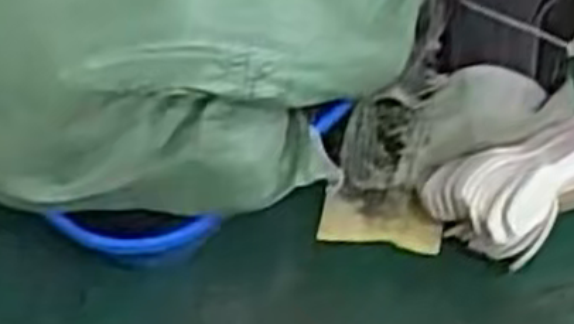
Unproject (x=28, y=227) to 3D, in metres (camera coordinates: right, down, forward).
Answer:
(-0.321, 0.081, 1.406)

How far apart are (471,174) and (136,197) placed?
0.444 meters

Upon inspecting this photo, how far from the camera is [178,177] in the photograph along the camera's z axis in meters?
1.284

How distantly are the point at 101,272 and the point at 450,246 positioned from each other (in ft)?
1.499

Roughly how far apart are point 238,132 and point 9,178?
10.51 inches

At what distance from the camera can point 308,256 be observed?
1488 mm

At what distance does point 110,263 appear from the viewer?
1455 mm

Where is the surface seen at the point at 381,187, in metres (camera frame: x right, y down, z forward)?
(0.124, 0.034, 1.452)

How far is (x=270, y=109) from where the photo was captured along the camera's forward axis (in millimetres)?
1295

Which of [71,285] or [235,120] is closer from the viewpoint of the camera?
[235,120]

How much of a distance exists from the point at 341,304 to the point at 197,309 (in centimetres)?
19.5

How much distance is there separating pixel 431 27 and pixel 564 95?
0.657 ft

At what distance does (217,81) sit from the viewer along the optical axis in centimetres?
124.6

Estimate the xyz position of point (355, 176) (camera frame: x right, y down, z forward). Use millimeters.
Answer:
(89, 18, 1432)

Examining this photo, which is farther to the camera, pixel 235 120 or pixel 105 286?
pixel 105 286

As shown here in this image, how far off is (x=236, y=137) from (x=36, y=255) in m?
0.330

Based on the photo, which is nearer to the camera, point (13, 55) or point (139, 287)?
point (13, 55)

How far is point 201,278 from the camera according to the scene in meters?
1.468

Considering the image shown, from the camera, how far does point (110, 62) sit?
4.005ft

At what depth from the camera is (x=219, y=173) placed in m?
1.295

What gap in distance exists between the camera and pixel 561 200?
145.1cm
